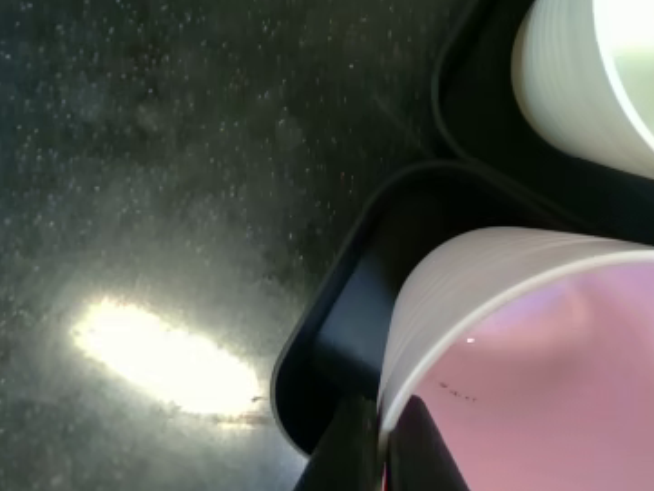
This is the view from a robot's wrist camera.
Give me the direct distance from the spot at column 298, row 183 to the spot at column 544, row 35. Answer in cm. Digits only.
8.7
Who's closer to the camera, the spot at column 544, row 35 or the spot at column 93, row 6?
spot at column 544, row 35
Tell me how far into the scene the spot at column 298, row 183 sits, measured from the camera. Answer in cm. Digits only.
19.1
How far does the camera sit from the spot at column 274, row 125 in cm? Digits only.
19.0
